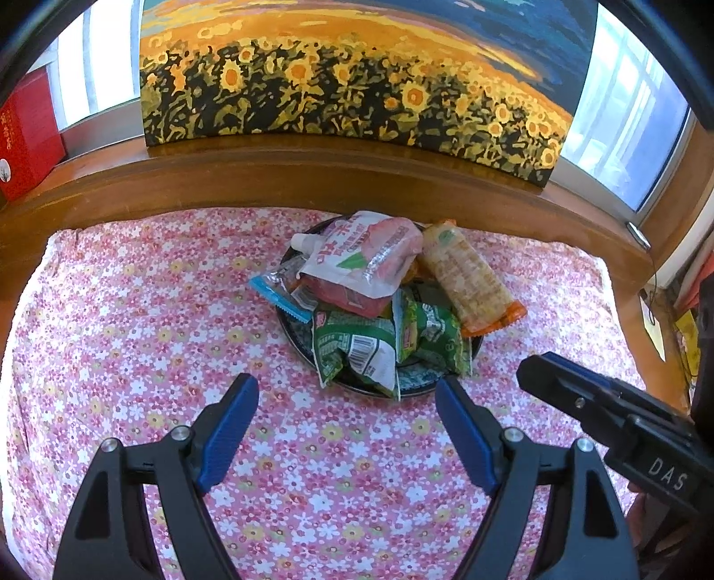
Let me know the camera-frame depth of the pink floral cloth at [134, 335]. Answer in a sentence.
Relative to the camera, the pink floral cloth at [134, 335] sits at a depth of 171 mm.
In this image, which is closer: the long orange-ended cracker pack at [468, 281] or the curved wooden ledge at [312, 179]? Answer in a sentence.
Between the curved wooden ledge at [312, 179] and the long orange-ended cracker pack at [468, 281], the nearer to the camera turns out to be the long orange-ended cracker pack.
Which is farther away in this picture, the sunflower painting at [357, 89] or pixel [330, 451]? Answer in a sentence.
Between pixel [330, 451] and the sunflower painting at [357, 89], the one that lies farther from the camera is the sunflower painting at [357, 89].
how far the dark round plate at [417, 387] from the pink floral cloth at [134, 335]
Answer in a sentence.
In the real scene, the dark round plate at [417, 387] and the pink floral cloth at [134, 335] are separated by 223 mm, point to point.
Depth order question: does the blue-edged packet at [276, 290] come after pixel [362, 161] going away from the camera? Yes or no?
No
